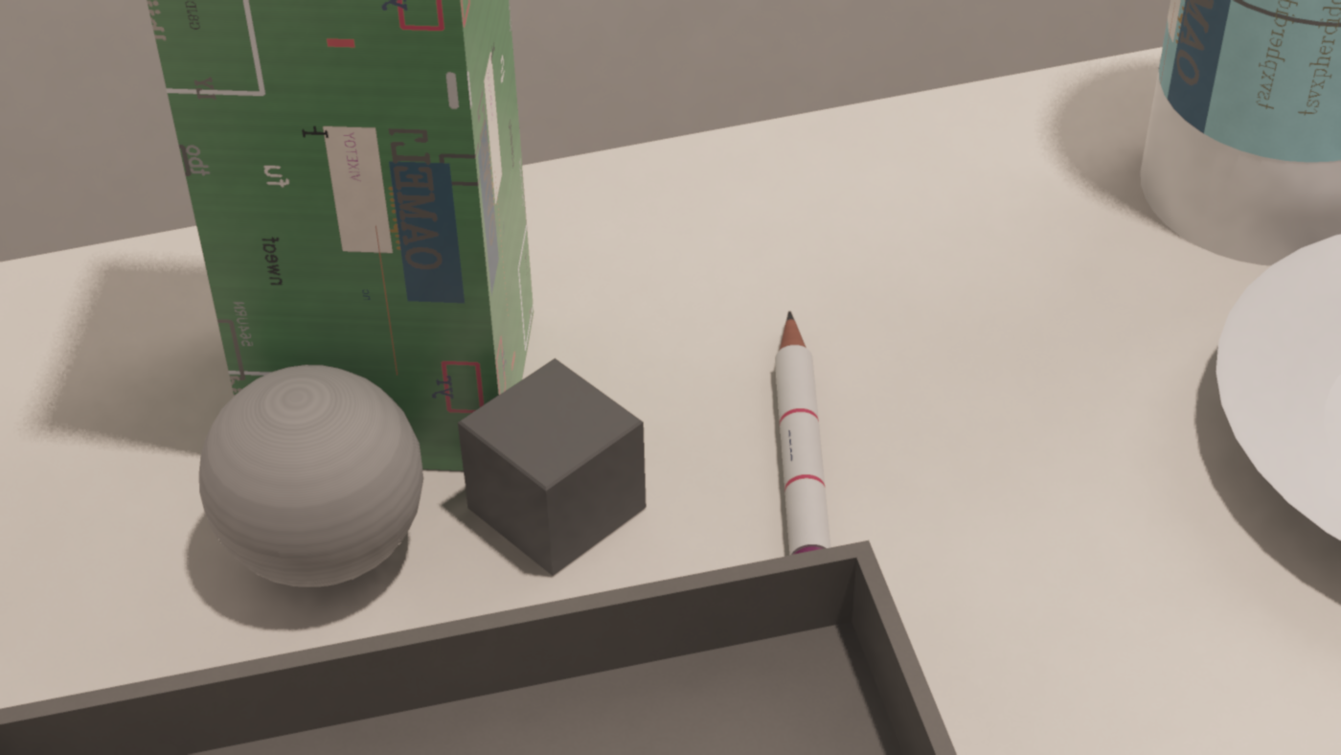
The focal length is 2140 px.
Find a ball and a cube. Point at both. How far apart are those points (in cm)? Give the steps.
Ball: pixel (310, 476), depth ≈ 51.9 cm
Cube: pixel (554, 465), depth ≈ 54.1 cm
Gap across the image ≈ 5.8 cm
Depth gap = 54.1 - 51.9 = 2.2 cm
Distance = √(gap across the image² + depth gap²) = √(5.8² + 2.2²) = 6.2 cm
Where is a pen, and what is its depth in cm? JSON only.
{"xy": [801, 444], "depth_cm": 57.8}
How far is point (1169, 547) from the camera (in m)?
0.564
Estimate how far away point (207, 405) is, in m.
0.607
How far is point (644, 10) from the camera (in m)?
0.952
